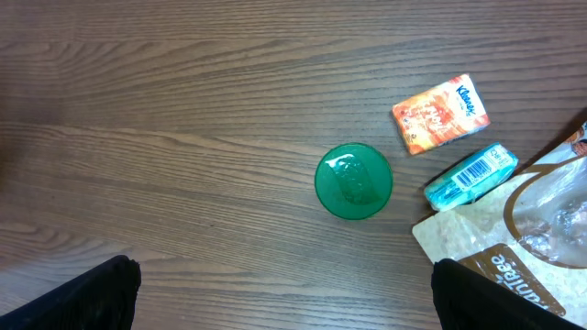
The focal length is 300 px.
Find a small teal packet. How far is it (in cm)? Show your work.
Pixel: (481, 172)
Opposite edges: (462, 162), (482, 195)
Apparent size = sqrt((482 - 462)**2 + (195 - 162)**2) = 39 px
Real size ~ 3.3 cm
Distance = focal length * real size / apparent size = 300 * 3.3 / 39 = 25.4 cm
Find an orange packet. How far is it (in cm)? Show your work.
Pixel: (441, 115)
Opposite edges: (430, 90), (451, 140)
Apparent size = sqrt((451 - 430)**2 + (140 - 90)**2) = 54 px
Real size ~ 5.2 cm
Distance = focal length * real size / apparent size = 300 * 5.2 / 54 = 28.9 cm
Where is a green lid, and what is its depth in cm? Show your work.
Pixel: (353, 180)
Opposite edges: (315, 181), (392, 181)
Apparent size = 392 - 315 = 77 px
Real size ~ 6.3 cm
Distance = focal length * real size / apparent size = 300 * 6.3 / 77 = 24.5 cm
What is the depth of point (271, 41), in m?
0.352
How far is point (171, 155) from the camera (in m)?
0.393
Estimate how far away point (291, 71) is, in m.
0.346
